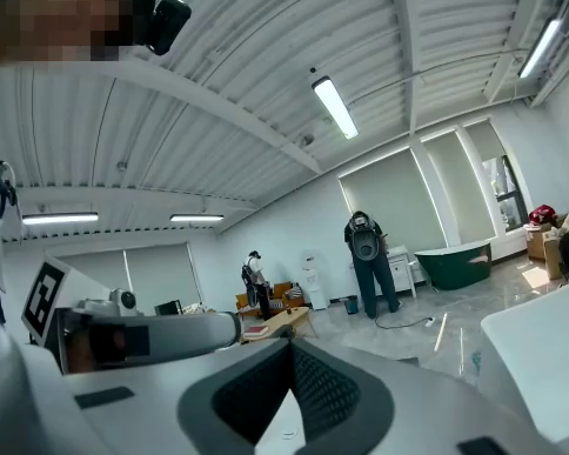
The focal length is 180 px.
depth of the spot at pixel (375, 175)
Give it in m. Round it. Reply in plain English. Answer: The distance between the lens and the spot at pixel (375, 175) is 3.3 m.
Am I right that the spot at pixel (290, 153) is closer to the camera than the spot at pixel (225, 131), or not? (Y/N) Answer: N
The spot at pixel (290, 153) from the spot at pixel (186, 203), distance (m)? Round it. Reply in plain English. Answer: Between the spot at pixel (290, 153) and the spot at pixel (186, 203), the distance is 2.2 m.
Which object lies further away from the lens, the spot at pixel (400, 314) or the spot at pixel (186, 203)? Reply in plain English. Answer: In terms of distance to the camera, between the spot at pixel (400, 314) and the spot at pixel (186, 203) the larger belongs to the spot at pixel (186, 203).
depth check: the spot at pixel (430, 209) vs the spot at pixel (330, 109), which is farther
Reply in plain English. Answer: In terms of distance to the camera, between the spot at pixel (430, 209) and the spot at pixel (330, 109) the larger belongs to the spot at pixel (430, 209).
